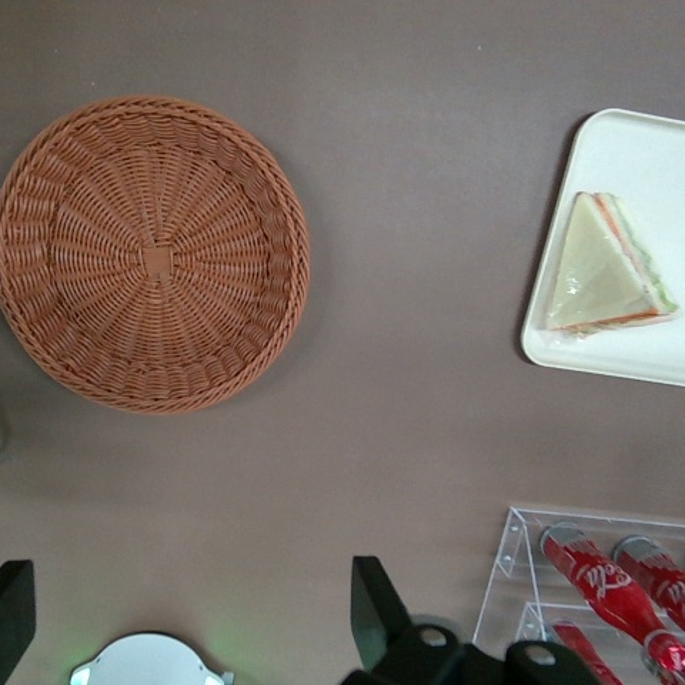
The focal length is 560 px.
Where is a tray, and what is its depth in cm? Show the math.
Position in the image: (670, 171)
Endpoints: (620, 377), (658, 116)
Size in the image = sqrt((658 - 620)^2 + (377 - 116)^2) = 264 px
Physical size ≈ 27.4 cm
Depth = focal length * physical size / size in the image = 560 * 27.4 / 264 = 58.1 cm
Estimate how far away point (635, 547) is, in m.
0.655
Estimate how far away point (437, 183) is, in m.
0.561
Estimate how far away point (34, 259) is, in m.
0.532
